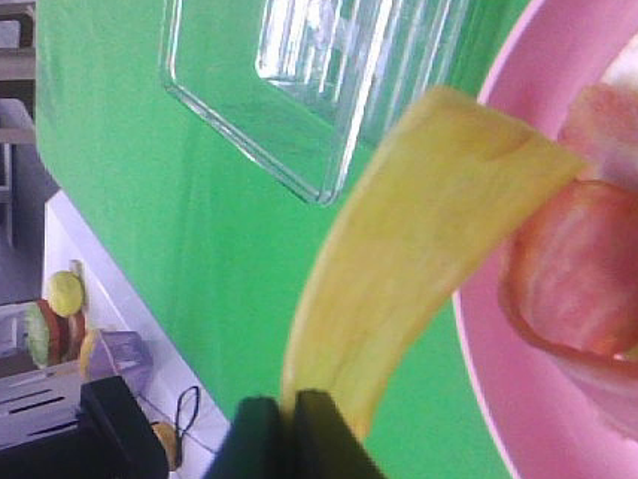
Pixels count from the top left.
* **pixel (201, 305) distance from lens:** 0.46 m.
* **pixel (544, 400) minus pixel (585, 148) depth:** 0.04 m.
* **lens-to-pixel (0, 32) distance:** 2.01 m.
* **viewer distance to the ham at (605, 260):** 0.18 m.
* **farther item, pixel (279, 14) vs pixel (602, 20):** Pixel (279, 14).
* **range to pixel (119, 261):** 0.55 m.
